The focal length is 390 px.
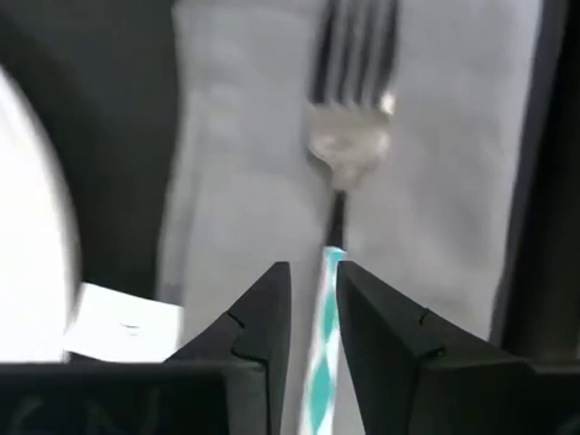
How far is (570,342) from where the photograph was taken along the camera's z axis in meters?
0.134

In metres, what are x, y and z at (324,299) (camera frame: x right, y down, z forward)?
(0.012, 0.029, 0.142)

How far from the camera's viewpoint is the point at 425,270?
14.3 centimetres

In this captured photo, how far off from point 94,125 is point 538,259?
0.576 ft

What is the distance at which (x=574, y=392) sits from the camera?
0.034 meters

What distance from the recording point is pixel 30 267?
0.534 feet

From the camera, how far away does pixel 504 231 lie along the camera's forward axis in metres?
0.140

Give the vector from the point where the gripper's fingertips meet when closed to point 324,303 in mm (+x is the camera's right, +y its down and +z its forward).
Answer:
(3, 13, 33)

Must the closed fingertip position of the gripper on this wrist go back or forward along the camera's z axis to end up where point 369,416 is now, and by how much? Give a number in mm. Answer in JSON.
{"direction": "back", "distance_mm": 25}

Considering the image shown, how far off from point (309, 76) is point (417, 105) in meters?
0.039

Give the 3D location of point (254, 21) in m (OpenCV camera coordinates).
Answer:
(-0.013, -0.070, 0.139)

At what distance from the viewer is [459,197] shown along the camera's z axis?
13.9 centimetres

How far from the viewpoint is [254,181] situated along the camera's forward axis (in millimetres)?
143

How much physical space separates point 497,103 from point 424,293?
0.071 m

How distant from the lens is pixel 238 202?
0.471 ft

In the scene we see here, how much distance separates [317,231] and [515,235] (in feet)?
0.236

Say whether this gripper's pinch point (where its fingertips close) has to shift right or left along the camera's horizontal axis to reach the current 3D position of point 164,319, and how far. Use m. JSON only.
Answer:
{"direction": "left", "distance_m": 0.057}

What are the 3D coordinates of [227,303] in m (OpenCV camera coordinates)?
(-0.023, 0.032, 0.146)

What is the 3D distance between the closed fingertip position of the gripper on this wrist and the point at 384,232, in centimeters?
4.3

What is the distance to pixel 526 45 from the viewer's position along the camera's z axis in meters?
0.130

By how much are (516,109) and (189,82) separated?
11.6 centimetres

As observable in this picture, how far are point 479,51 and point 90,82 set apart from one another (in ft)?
0.473
